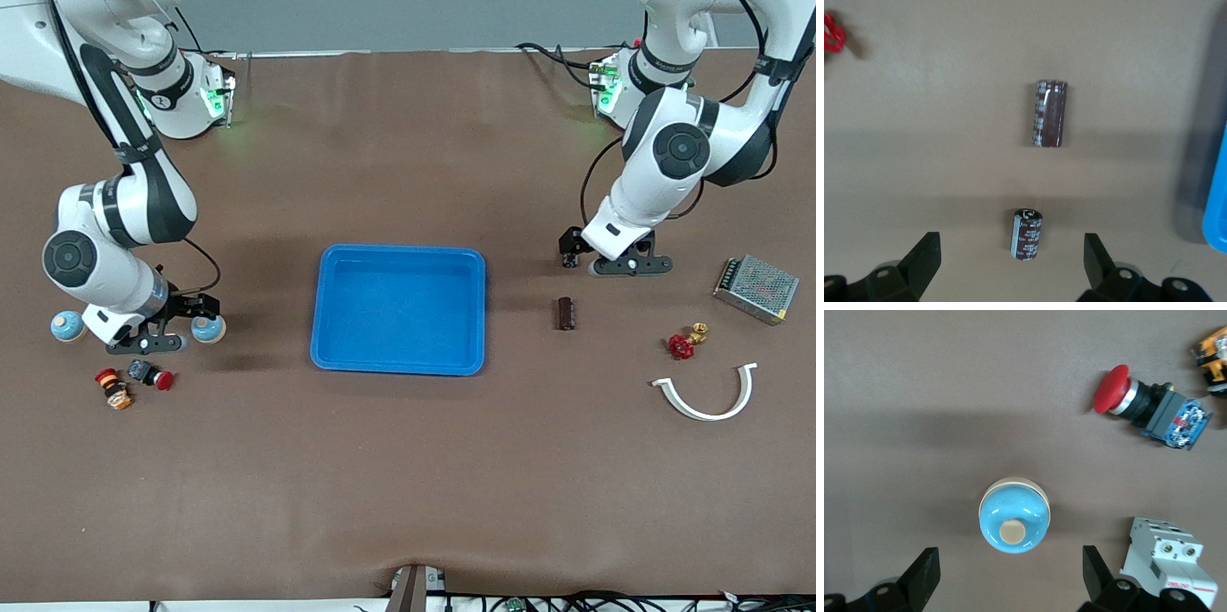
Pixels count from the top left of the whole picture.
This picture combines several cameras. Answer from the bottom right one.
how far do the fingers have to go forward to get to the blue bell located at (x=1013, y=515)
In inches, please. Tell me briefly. About 1.1 in.
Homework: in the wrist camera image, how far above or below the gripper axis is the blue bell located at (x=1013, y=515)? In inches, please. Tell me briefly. Go 0.6 in up.
